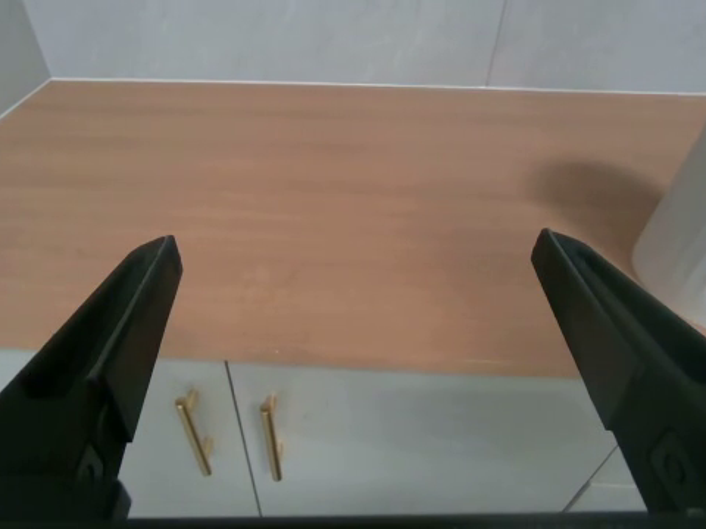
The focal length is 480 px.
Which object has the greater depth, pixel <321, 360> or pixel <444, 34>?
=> pixel <444, 34>
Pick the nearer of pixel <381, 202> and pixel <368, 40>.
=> pixel <381, 202>
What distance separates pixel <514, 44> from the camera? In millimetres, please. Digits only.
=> 804
